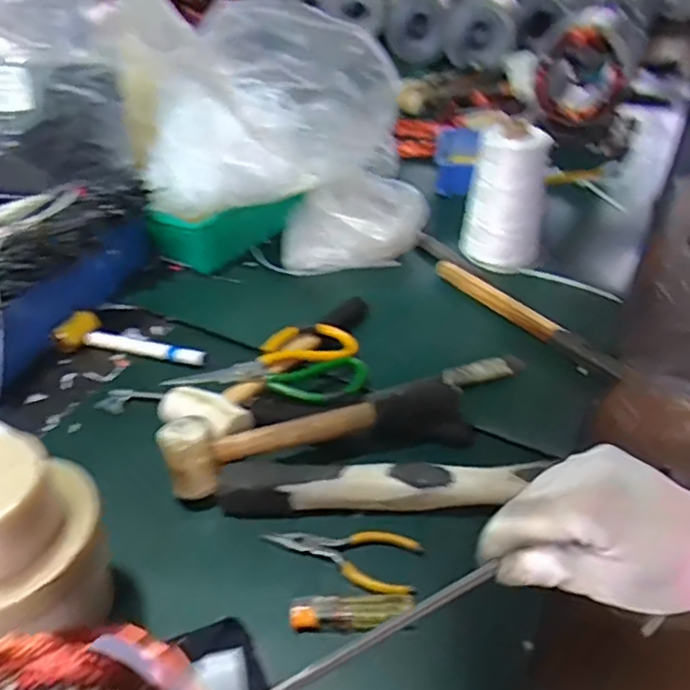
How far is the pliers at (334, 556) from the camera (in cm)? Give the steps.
Edges: (262, 536), (414, 593)
True size across the view: about 12.5 cm
Size in the image = sqrt((414 - 262)^2 + (593 - 536)^2) = 162 px
Focal length: about 630 px
Distance = focal length * true size / size in the image = 630 * 12.5 / 162 = 48.6 cm
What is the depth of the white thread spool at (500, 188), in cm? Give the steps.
Edges: (525, 124), (500, 273)
True size across the view: about 18.7 cm
Size in the image = sqrt((525 - 500)^2 + (273 - 124)^2) = 151 px
Distance = focal length * true size / size in the image = 630 * 18.7 / 151 = 78.0 cm
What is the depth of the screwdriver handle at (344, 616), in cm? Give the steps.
Edges: (289, 609), (414, 606)
True size across the view: about 8.8 cm
Size in the image = sqrt((414 - 289)^2 + (609 - 606)^2) = 125 px
Distance = focal length * true size / size in the image = 630 * 8.8 / 125 = 44.4 cm
